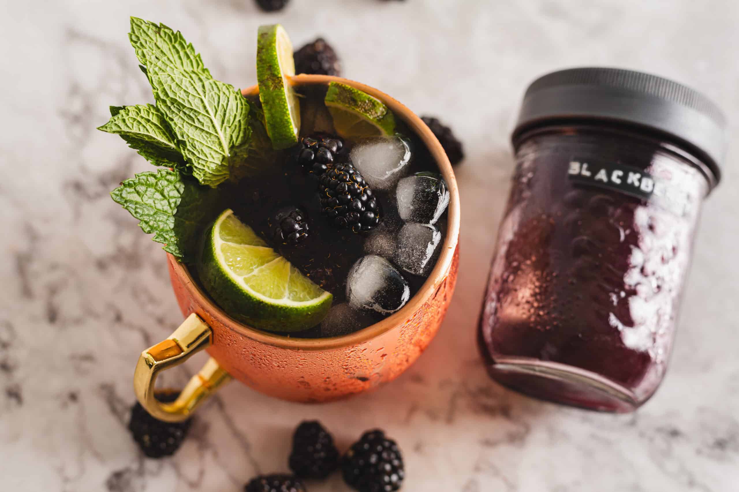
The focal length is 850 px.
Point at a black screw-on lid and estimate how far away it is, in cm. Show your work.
Pixel: (627, 107)
Opposite edges: (528, 88), (725, 124)
Span in pixels = √((725 - 528)² + (124 - 88)²) = 200 px
True span ≈ 7.2 cm
Distance from the camera = focal length · true span / span in pixels = 850 · 7.2 / 200 = 30.6 cm
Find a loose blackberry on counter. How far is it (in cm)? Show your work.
Pixel: (157, 429)
Opposite edges: (137, 402), (171, 454)
Span in pixels = √((171 - 137)² + (454 - 402)²) = 62 px
True span ≈ 2.4 cm
Distance from the camera = focal length · true span / span in pixels = 850 · 2.4 / 62 = 32.9 cm
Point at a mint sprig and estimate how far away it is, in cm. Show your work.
Pixel: (194, 103)
Opposite edges: (134, 17), (229, 175)
Span in pixels = √((229 - 134)² + (175 - 17)²) = 184 px
True span ≈ 5.6 cm
Distance from the camera = focal length · true span / span in pixels = 850 · 5.6 / 184 = 25.9 cm
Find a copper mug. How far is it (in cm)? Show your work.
Pixel: (302, 355)
Opposite edges: (148, 411), (456, 240)
Span in pixels = √((456 - 148)² + (411 - 240)²) = 352 px
True span ≈ 11.2 cm
Distance from the camera = focal length · true span / span in pixels = 850 · 11.2 / 352 = 27.0 cm
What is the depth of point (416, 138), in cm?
27.6
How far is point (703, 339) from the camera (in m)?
0.35
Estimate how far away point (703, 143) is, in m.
0.30
